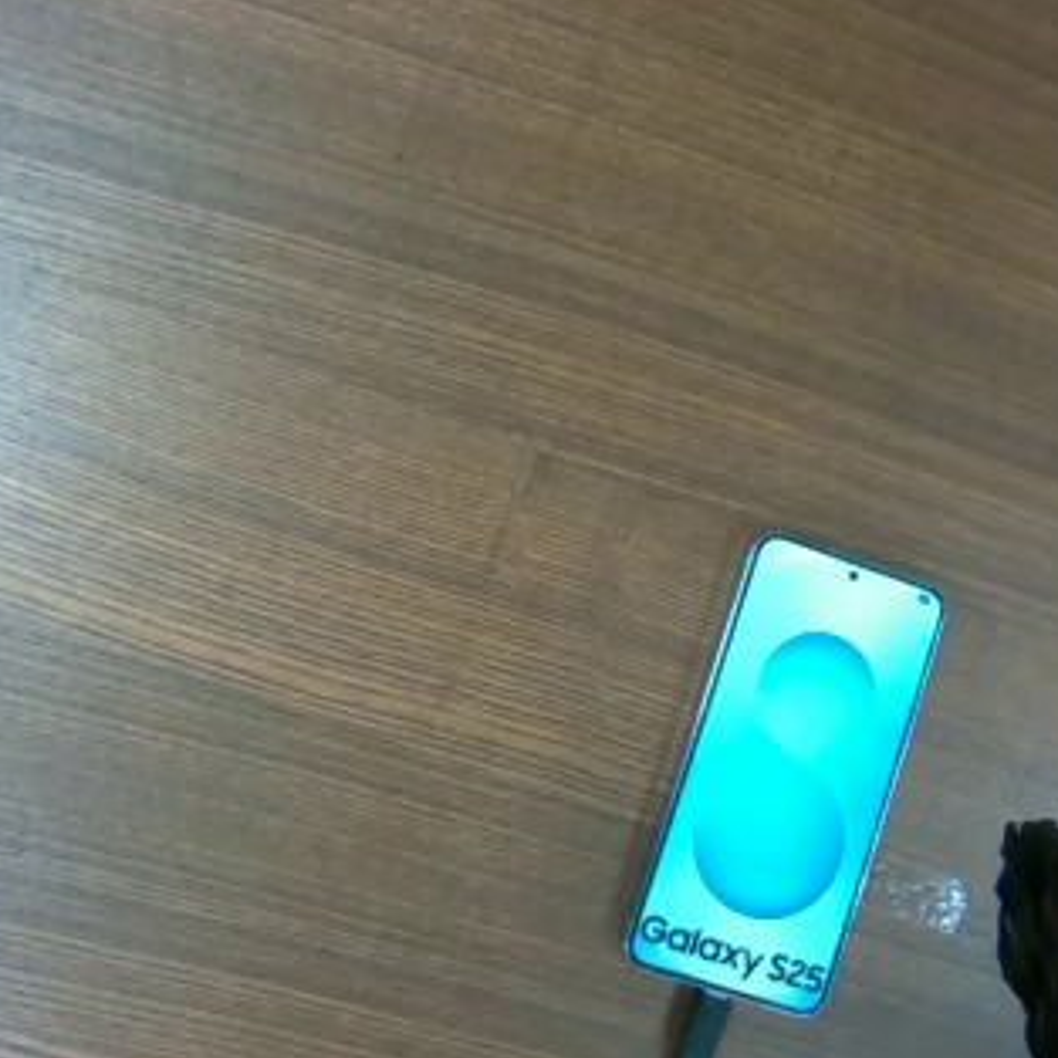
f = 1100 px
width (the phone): 6.9 centimeters
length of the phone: 14.6 centimeters
